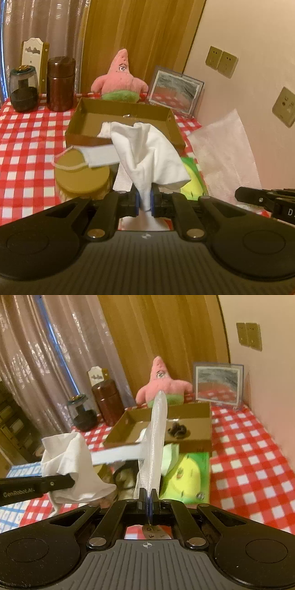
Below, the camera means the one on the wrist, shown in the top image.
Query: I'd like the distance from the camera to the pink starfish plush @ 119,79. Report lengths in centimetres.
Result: Depth: 59.5 cm.
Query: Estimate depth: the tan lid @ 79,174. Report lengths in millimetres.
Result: I'd estimate 249 mm.
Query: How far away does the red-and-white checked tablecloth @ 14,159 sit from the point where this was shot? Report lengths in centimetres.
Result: About 36.5 cm.
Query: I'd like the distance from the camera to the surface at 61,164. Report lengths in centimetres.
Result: 25.1 cm or so.
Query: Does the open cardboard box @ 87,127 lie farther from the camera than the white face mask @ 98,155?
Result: Yes
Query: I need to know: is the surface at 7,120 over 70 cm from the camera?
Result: No
